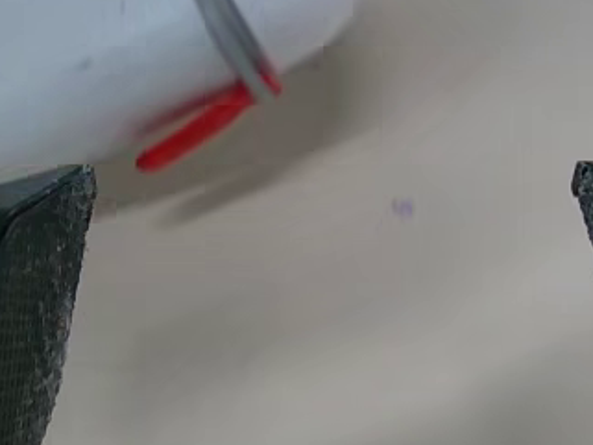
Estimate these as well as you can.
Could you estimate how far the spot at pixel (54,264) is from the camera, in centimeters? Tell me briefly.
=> Close to 8.7 centimetres.
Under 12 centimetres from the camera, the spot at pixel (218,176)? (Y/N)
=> N
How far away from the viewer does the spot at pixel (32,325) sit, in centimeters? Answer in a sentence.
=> The depth is 7.8 centimetres.
